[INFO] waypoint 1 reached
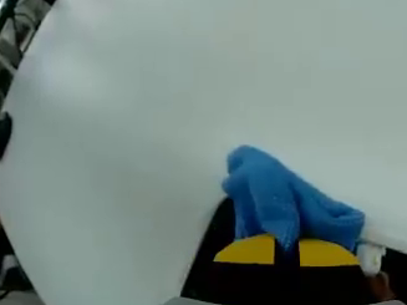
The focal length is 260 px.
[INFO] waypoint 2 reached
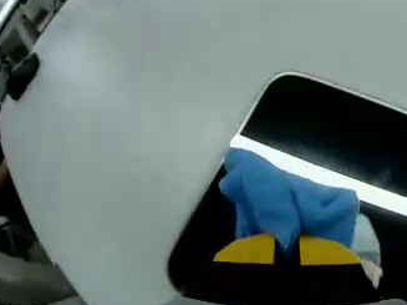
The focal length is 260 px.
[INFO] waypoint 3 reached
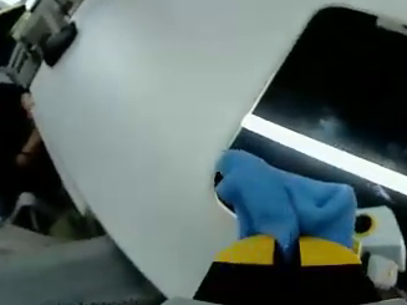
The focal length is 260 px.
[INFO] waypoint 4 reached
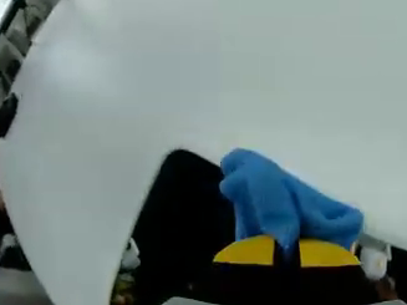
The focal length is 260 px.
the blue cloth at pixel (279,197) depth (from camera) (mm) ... 111
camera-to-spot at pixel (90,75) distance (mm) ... 275
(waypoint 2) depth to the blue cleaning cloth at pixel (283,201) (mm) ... 110
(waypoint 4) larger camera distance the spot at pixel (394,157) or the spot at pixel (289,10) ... spot at pixel (289,10)
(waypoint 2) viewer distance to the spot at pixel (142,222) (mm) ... 185
